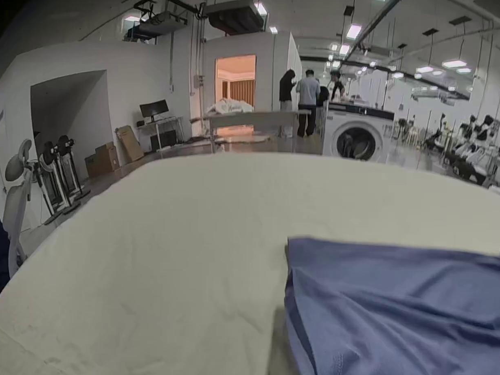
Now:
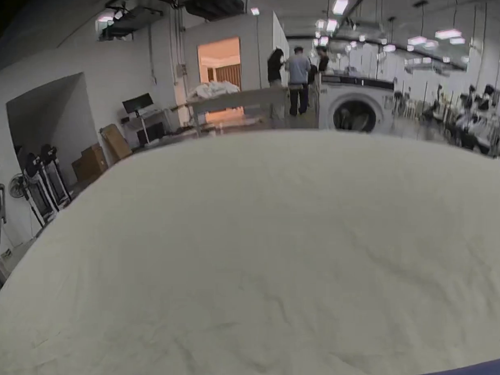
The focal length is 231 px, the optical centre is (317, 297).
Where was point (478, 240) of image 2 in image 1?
[431, 242]
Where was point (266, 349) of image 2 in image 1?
[277, 286]
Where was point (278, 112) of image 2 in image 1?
[286, 132]
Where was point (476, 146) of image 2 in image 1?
[473, 175]
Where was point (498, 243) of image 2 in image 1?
[449, 245]
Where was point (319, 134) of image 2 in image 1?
[323, 159]
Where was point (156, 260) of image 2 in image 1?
[200, 237]
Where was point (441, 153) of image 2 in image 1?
[423, 180]
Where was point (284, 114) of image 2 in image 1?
[292, 134]
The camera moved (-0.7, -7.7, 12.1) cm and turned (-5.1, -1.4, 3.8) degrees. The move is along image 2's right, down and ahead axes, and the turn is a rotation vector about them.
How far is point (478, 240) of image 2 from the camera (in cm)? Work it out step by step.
In image 1: (431, 242)
Lens distortion: too large to triangulate
Depth by eye ≈ 28.0 cm
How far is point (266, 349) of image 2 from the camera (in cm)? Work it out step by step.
In image 1: (277, 286)
Lens distortion: small
Without the rotation = (277, 286) rotated by (5.1, 1.4, -3.8) degrees = (281, 268)
Parallax in y = 268 - 349 = -81 px
Pixels from centre = 268 - 297 = -29 px
Depth = (focal length × move down - pixels from centre × move ahead) / parallax = (231 × (-7.7) - (-29) × 12.1) / (-81) = (-1778.7 - (-350.9)) / (-81) = -1427.8 / (-81) = 17.6 cm
